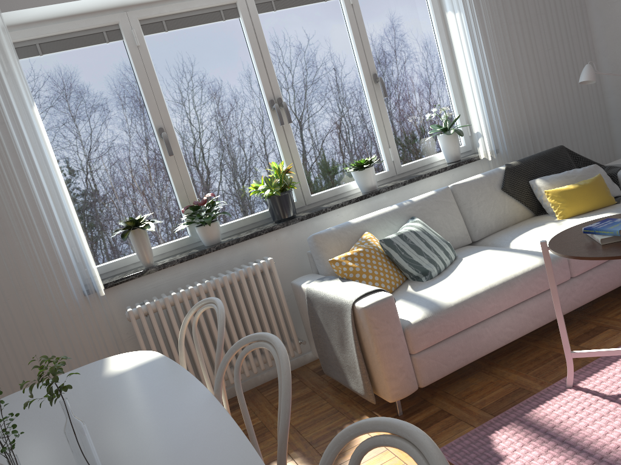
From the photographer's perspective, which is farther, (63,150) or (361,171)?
(361,171)

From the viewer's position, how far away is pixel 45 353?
113 inches

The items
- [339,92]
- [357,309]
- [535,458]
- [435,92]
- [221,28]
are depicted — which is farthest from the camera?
[435,92]

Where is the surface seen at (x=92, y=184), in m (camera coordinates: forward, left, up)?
(3.23, 1.31, 0.34)

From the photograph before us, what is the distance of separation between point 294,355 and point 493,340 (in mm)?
1186

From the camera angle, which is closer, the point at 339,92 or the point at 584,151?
the point at 339,92

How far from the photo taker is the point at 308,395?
3065 millimetres

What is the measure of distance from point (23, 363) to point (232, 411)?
3.79 feet

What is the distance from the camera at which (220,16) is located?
346 cm

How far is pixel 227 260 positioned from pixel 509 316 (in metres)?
1.65

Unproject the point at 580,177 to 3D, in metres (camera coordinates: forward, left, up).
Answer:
(3.56, -1.79, 0.43)

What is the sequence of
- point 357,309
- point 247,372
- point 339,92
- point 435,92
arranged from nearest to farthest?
point 357,309, point 247,372, point 339,92, point 435,92

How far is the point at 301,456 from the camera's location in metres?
2.48

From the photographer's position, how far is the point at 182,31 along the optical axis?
3.39m

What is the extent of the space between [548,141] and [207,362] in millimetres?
3036

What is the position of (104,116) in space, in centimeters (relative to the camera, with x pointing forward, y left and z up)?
(324, 124, 76)

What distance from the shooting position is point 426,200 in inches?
135

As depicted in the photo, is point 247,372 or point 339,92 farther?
point 339,92

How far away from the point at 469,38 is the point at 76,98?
2.65 metres

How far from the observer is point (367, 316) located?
241 cm

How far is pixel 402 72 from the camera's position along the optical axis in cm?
400

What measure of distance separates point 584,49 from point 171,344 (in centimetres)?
383

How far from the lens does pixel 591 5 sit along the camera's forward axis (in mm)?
4284
